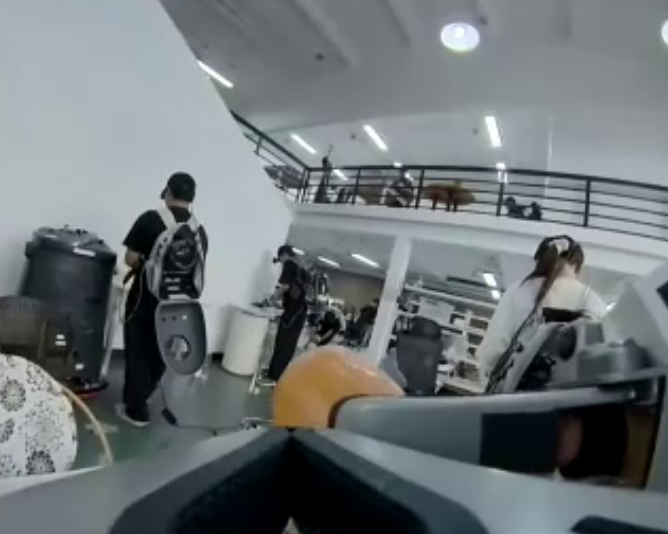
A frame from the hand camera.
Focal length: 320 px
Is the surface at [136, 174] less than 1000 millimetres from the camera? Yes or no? no
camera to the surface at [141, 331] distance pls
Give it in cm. approximately 162.0 centimetres
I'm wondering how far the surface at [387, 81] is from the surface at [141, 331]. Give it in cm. approximately 658.9 centimetres
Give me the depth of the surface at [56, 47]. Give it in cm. approximately 156.5 centimetres
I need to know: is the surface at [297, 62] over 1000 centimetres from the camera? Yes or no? no
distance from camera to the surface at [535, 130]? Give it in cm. approximately 607.6 centimetres
